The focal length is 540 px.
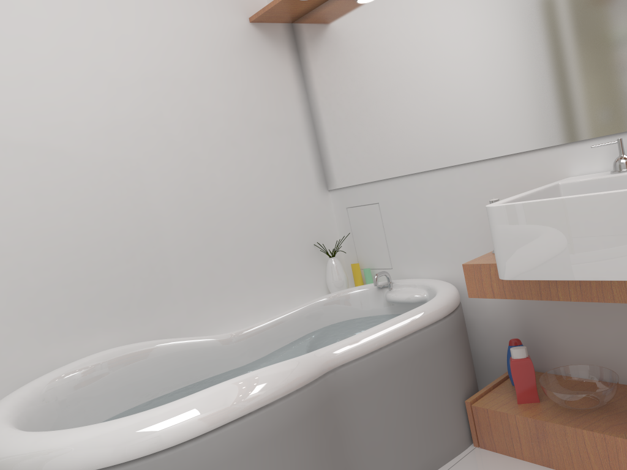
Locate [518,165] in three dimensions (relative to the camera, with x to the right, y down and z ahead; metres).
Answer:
(0.77, -0.26, 2.04)

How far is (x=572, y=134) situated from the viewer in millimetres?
1856

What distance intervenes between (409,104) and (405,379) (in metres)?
1.17

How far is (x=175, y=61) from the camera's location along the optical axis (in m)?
2.40

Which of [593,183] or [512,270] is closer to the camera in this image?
[512,270]

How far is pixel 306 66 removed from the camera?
2.80 m

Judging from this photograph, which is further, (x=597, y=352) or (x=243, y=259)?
(x=243, y=259)

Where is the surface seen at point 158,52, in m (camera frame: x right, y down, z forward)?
(-0.67, -0.79, 2.35)

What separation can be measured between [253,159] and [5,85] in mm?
1068

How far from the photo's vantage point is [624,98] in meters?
1.71

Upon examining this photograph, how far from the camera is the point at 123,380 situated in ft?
6.63

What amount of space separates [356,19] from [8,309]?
1.87 metres

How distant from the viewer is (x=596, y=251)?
4.41 ft

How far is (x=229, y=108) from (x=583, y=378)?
186cm

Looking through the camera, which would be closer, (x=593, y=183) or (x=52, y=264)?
(x=593, y=183)

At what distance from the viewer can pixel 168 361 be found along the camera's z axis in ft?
6.92

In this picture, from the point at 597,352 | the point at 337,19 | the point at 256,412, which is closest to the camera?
the point at 256,412

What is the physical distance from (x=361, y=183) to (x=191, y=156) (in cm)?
84

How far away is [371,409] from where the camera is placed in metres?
1.79

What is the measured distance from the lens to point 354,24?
2493mm

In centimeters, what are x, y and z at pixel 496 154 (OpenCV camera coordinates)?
(70, -31, 209)

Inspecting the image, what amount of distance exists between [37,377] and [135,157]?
93 cm

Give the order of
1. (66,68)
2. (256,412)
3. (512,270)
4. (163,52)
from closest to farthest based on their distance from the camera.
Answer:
(256,412), (512,270), (66,68), (163,52)
